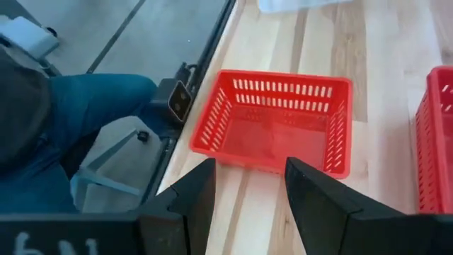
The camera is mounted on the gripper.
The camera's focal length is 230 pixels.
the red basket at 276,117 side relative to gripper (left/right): Right
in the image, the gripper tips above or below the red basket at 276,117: Below
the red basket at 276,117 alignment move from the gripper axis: Right: 51 mm, down: 33 mm
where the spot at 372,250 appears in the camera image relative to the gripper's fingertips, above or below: Below
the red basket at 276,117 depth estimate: 294 mm
